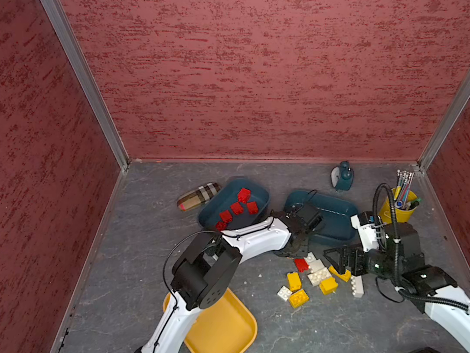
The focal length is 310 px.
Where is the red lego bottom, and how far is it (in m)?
(244, 195), 1.098 m
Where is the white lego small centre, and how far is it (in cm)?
(284, 292), 89.5 cm
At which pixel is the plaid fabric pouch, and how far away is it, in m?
(197, 196), 1.096 m
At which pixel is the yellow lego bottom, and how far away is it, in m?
(298, 299), 0.888 m
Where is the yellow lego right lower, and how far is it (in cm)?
(329, 285), 89.9 cm
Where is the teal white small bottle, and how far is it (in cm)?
(342, 176), 110.3 cm
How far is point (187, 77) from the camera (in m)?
0.998
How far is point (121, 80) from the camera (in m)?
1.018
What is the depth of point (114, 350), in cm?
80.1
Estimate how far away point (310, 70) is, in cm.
97.4
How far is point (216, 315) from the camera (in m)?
0.852
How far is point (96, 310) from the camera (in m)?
0.870
